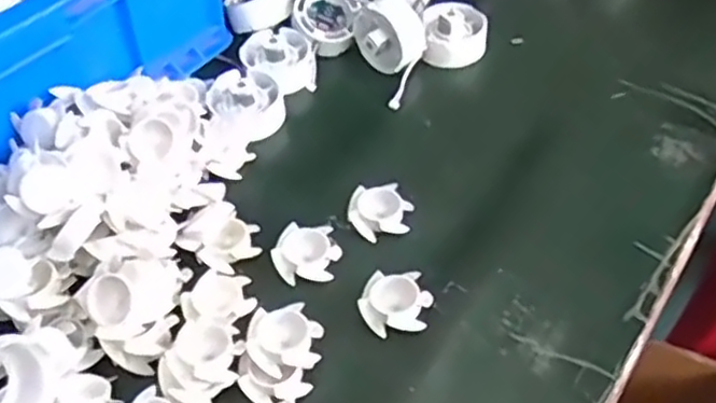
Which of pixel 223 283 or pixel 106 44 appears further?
pixel 106 44

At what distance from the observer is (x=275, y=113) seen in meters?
0.54

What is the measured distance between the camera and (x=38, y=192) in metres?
0.41

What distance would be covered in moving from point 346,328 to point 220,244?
0.322 ft

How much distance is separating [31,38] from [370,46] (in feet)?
0.79

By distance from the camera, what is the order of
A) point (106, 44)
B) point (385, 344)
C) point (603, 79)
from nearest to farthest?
point (385, 344) < point (106, 44) < point (603, 79)

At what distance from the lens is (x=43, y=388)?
37.1cm

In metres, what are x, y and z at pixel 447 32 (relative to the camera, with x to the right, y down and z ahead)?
(0.069, -0.130, 0.575)

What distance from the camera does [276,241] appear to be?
1.497ft

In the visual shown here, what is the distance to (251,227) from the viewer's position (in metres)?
0.46

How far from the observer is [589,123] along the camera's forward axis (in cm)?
54.7

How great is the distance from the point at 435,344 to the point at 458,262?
59 mm

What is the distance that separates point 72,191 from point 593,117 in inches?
14.39

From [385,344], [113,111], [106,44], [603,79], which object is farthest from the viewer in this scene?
[603,79]

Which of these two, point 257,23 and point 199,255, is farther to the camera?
point 257,23

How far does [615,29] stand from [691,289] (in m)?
0.88

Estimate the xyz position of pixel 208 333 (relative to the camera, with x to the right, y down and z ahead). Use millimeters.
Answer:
(-82, 72, 403)

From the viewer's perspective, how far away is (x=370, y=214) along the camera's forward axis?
0.47 m

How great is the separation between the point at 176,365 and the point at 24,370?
0.247ft

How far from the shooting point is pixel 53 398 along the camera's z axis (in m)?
0.37

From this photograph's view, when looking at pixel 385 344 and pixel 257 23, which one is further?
pixel 257 23

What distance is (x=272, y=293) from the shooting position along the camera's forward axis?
44.1 cm

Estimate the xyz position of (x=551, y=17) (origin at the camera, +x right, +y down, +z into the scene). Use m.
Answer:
(0.165, -0.156, 0.635)
